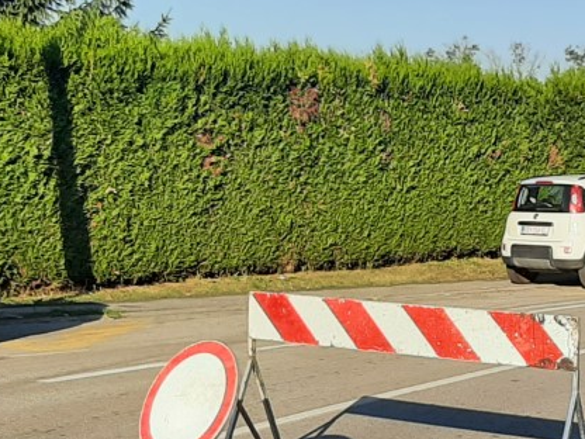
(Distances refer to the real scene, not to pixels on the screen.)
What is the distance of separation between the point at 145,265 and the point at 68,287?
55.8 inches

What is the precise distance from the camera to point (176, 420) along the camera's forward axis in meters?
6.55

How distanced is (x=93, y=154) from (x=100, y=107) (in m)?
0.69

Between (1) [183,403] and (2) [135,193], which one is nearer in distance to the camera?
(1) [183,403]

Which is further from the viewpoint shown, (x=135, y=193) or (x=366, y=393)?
(x=135, y=193)

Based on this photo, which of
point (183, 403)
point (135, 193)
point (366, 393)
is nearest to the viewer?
point (183, 403)

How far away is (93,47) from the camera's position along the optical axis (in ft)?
65.6

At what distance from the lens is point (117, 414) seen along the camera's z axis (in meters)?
9.71

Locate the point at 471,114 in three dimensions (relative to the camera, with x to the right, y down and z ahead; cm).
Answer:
(348, -202, 2555)

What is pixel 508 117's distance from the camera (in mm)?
26257

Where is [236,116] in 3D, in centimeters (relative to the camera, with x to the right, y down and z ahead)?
(-87, -165, 2187)

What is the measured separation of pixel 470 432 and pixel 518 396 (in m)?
1.51

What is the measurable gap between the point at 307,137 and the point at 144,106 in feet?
11.3

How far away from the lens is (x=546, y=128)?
27.0 m

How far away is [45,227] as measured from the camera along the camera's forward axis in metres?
19.3

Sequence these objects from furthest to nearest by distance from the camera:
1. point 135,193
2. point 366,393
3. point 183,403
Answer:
point 135,193, point 366,393, point 183,403

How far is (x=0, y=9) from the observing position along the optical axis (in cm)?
3452

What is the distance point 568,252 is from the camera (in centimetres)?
2061

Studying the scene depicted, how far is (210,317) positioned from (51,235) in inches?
137

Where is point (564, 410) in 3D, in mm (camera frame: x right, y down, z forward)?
(2056, 1438, 9763)

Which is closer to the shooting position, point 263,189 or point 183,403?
point 183,403

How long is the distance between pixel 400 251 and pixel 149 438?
18368 mm

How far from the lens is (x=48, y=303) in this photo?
1851 cm
